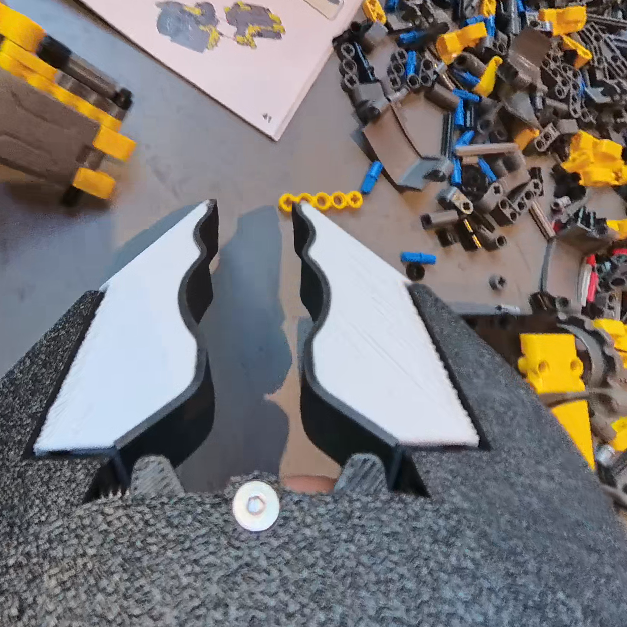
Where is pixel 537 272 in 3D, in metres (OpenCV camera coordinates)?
(0.114, -0.025, 0.228)

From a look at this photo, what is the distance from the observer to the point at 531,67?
0.712ft

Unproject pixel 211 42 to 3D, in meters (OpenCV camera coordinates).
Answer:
(-0.045, -0.118, 0.153)

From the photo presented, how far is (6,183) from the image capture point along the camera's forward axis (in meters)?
0.125

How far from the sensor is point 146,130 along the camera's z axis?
5.69 inches

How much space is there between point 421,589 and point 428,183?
183mm

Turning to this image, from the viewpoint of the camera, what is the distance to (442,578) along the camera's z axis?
0.054 m

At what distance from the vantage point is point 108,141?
12.8cm

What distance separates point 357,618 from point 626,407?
24.5 cm

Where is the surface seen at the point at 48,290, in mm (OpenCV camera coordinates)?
(-95, -9, 133)

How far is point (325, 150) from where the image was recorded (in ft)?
0.583

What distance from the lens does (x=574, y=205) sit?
22.9 centimetres

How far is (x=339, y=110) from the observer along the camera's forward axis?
181mm

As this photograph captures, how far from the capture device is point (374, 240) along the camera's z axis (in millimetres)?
188
